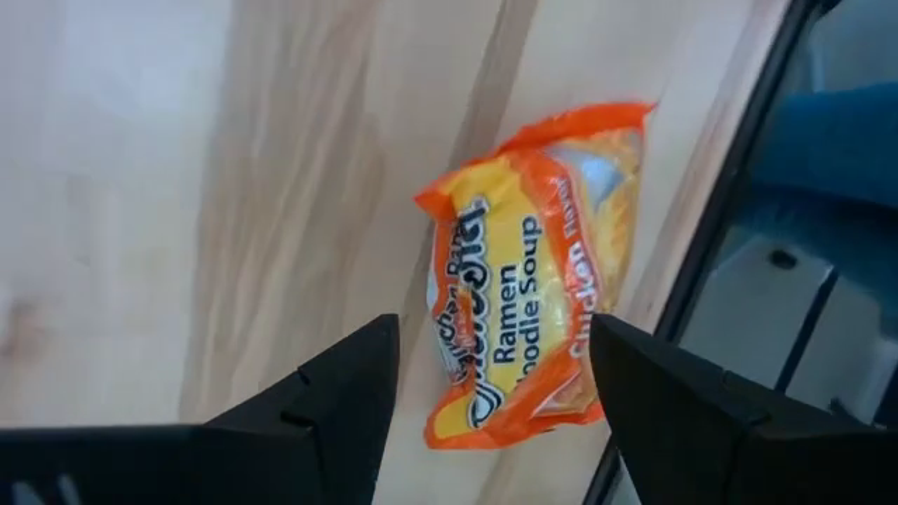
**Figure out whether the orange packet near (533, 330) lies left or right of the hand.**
right

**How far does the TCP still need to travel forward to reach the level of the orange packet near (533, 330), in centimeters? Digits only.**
5.8

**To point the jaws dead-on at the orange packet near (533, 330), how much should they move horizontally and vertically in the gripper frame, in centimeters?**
right by 2.0; down by 3.1

